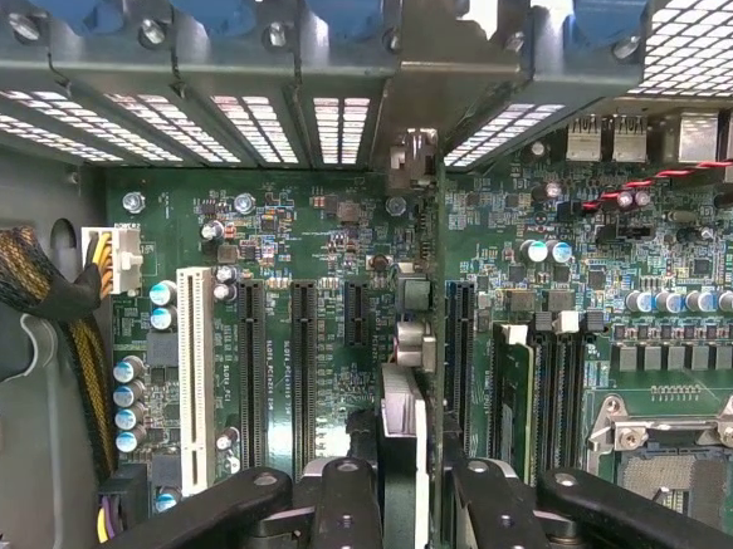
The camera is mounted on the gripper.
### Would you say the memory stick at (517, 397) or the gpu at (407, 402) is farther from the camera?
the memory stick

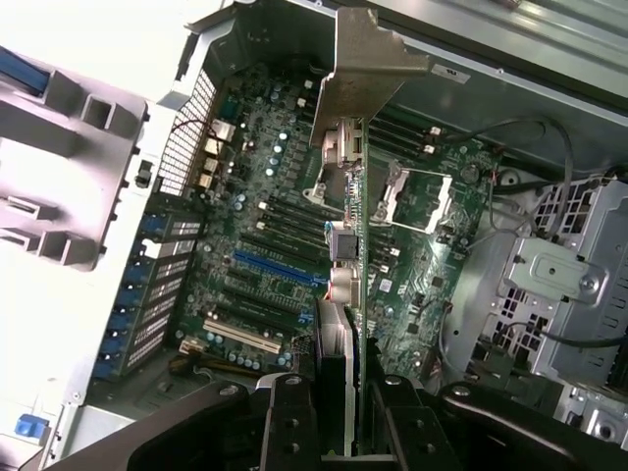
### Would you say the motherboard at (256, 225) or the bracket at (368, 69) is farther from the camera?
the motherboard

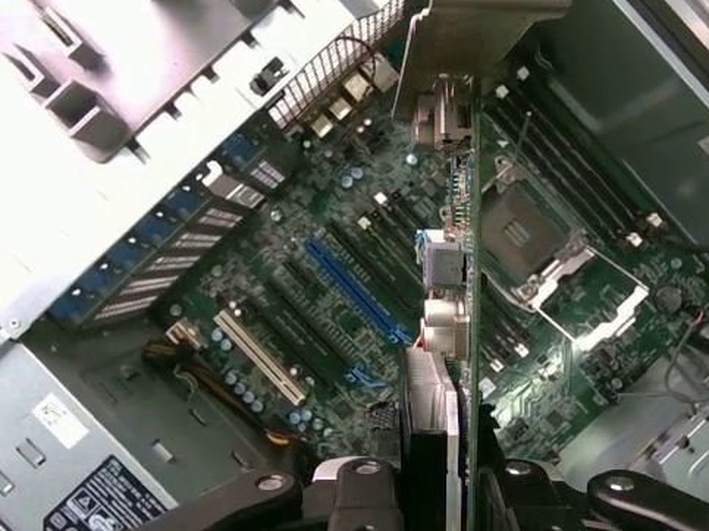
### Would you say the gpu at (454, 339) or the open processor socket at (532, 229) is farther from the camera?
the open processor socket

